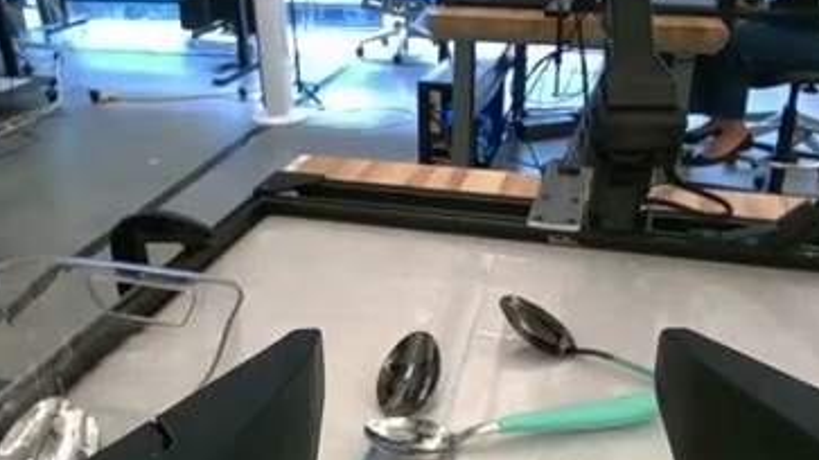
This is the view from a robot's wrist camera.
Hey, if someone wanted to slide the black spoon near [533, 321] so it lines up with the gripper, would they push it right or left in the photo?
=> left
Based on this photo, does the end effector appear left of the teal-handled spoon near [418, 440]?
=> nope
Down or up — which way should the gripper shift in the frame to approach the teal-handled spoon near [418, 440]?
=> down
